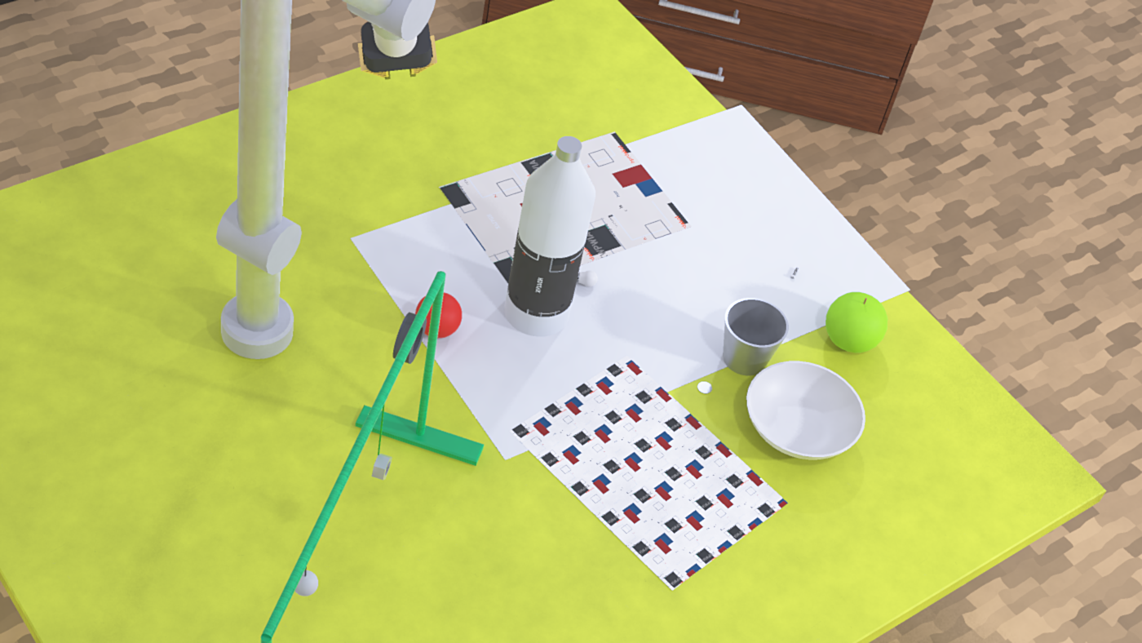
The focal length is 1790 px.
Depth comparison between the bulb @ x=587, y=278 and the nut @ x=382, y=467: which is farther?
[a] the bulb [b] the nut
a
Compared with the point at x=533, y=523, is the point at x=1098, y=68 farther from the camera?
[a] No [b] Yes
b
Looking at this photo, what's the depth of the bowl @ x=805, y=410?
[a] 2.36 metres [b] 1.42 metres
a
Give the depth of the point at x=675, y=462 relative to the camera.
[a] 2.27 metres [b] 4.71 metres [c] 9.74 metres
a
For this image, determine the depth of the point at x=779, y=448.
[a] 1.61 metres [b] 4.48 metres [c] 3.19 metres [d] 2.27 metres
d
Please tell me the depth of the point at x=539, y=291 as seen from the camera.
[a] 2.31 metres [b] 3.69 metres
a
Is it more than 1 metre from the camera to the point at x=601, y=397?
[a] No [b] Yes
b
